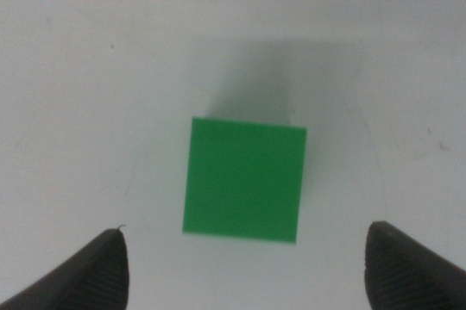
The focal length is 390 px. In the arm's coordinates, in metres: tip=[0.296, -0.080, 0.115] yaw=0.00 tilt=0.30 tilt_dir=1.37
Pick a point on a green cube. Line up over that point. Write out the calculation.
Green cube: at (246, 180)
Spot straight below the gripper: (235, 217)
Error right in the image ≈ 0.006 m
Error up in the image ≈ 0.016 m
Image right, in the arm's axes = (cos(yaw), sin(yaw)) = (cos(0.00), sin(0.00)) = (1.000, 0.000)
Image up, in the arm's axes = (-sin(yaw), cos(yaw)) = (0.000, 1.000)
Move = error right × image right + error up × image up = 0.006 × (1.000, 0.000) + 0.016 × (0.000, 1.000) = (0.006, 0.016) m
New position = tip + move = (0.296, -0.080) + (0.006, 0.016) = (0.302, -0.064) m
Distance to move = √(0.006² + 0.016²) = 0.017 m
Lined up already (within 0.02 m)? 0.017 < 0.02, so yes
